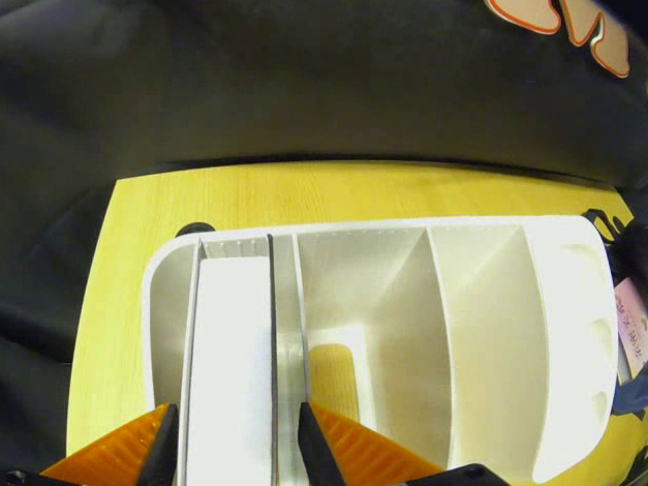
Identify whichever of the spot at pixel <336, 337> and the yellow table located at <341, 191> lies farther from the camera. yellow table located at <341, 191>
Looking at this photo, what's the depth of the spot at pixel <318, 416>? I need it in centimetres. 11.9
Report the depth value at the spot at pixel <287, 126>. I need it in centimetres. 38.3
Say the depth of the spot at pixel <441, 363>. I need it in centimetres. 18.0
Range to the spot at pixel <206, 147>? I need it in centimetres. 40.1
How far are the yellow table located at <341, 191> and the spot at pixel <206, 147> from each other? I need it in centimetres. 19.9
